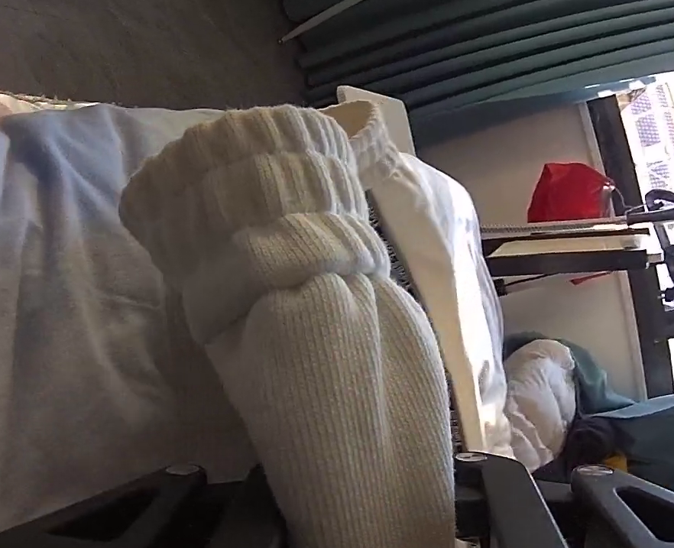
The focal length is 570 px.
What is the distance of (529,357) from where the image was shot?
1390 mm

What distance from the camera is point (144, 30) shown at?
1.227m

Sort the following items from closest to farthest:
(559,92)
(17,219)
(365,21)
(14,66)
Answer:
(17,219) → (14,66) → (559,92) → (365,21)

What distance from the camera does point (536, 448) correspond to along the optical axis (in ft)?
4.109

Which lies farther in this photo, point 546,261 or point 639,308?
point 639,308

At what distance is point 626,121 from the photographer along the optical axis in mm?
1658

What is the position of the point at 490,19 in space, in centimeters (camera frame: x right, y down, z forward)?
(46.6, -80.7, 161.4)

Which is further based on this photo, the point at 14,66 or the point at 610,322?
the point at 610,322

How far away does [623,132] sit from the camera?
1612 mm

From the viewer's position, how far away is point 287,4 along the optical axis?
6.067 feet

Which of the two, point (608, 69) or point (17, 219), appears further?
point (608, 69)

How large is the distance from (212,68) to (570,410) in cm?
134.3

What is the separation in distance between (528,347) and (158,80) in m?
1.167

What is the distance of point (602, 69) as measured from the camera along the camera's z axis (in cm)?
147.0

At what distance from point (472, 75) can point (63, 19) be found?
1193 millimetres

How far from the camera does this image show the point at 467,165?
1.798 meters

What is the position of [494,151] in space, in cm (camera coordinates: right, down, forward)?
(50.4, -39.8, 175.5)

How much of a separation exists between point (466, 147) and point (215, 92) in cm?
82.9

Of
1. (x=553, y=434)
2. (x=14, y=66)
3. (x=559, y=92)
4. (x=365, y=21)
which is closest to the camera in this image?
(x=14, y=66)

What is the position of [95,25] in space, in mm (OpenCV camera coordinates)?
(-542, -546, 1088)

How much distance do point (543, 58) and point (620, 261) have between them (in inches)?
34.58

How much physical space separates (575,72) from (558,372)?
884 millimetres

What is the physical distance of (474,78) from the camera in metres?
1.653
